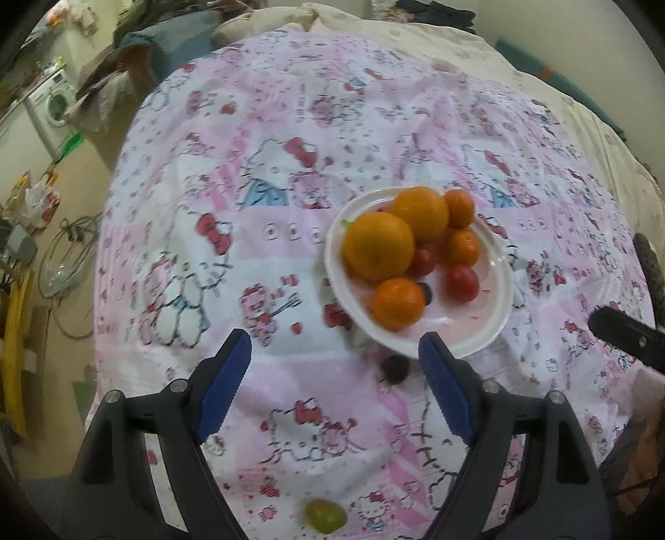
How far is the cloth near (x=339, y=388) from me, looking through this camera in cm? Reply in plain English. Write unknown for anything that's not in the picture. The cloth near (x=339, y=388) is at a depth of 19.1cm.
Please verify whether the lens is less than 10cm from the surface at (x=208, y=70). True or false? false
